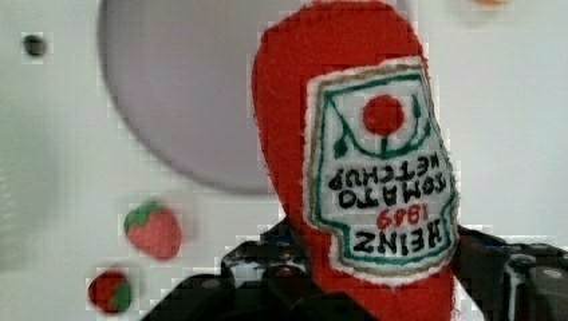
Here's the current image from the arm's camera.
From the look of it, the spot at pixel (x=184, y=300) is 9.5 centimetres from the camera.
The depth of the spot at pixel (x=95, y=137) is 37.6 centimetres.
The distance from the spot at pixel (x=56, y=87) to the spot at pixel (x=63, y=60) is 2.4 centimetres.
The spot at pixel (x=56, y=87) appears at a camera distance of 36.4 centimetres.
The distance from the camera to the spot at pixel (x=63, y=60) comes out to 36.3 centimetres.
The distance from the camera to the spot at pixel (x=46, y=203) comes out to 38.9 centimetres.
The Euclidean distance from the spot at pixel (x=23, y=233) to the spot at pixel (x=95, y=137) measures 12.2 centimetres.
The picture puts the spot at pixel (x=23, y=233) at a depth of 39.5 centimetres.
